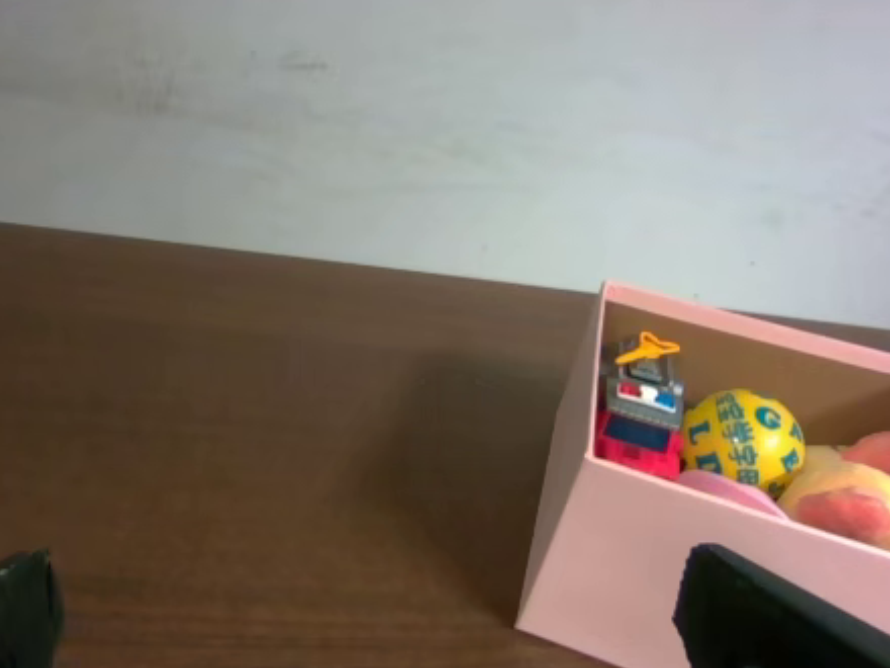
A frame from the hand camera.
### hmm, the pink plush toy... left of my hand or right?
Right

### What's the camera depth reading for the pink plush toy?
11.8 in

